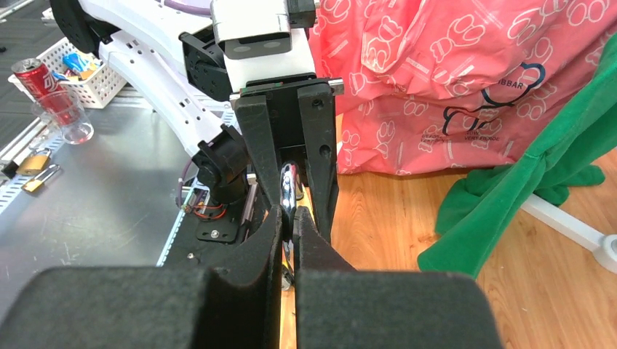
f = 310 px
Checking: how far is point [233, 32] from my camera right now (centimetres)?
16.5
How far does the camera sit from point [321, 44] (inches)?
16.9
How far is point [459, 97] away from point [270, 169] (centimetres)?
35.7
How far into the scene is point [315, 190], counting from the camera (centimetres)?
21.5
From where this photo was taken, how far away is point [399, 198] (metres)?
0.583
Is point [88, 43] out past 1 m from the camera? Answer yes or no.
No
